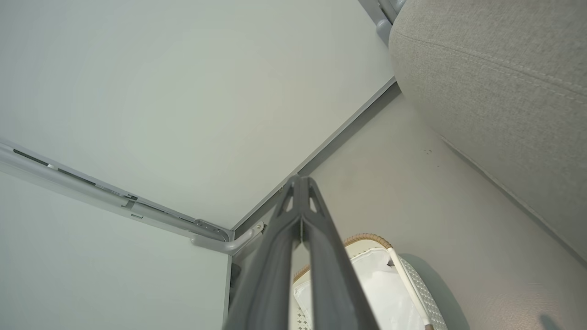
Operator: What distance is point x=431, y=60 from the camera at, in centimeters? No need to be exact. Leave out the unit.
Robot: 28
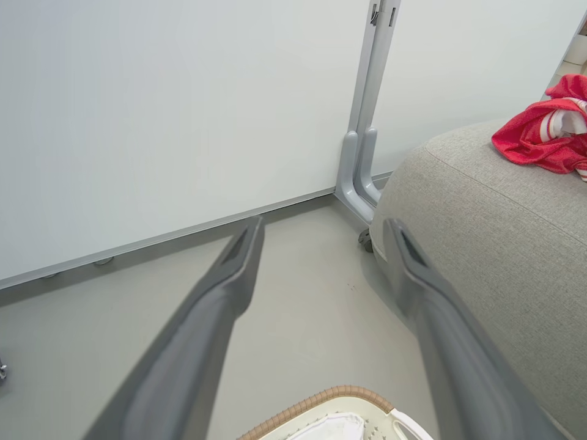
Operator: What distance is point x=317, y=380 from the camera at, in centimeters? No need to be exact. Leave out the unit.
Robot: 50
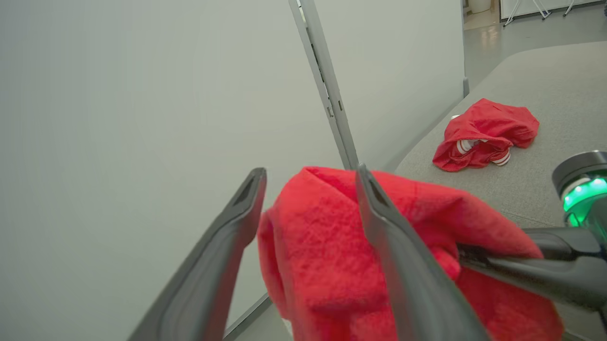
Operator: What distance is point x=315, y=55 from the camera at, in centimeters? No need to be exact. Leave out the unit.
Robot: 69
